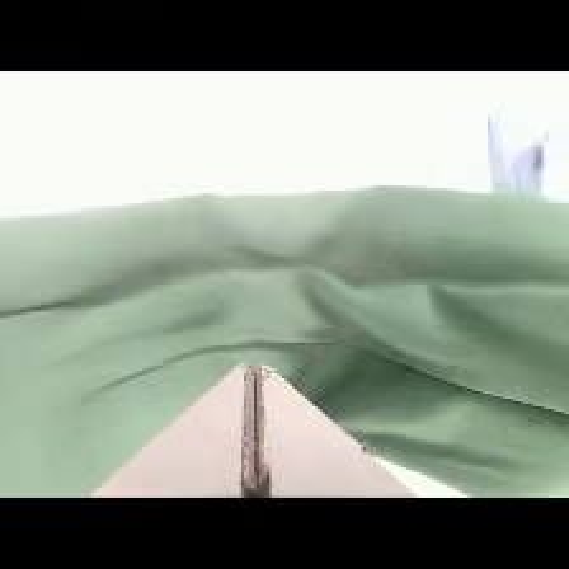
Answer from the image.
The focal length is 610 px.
Depth to the point at <105, 105>, please. Answer in mm.
About 287 mm

Depth estimate for the point at <115, 102>, please. Answer in mm.
About 290 mm

The point at <323, 176> closer than the point at <123, 110>? Reply YES or NO.
NO

What's the distance to the point at <82, 151> from the camera position? Answer in mm.
About 284 mm

The point at <39, 224>: less than 400 mm from camera? Reply YES or NO.
YES

If I drew a straight line from the point at <82, 151> to the point at <115, 102>, how long would it be? Answer in mm.
About 28 mm

distance camera the point at <163, 120>
Answer in mm.
About 308 mm

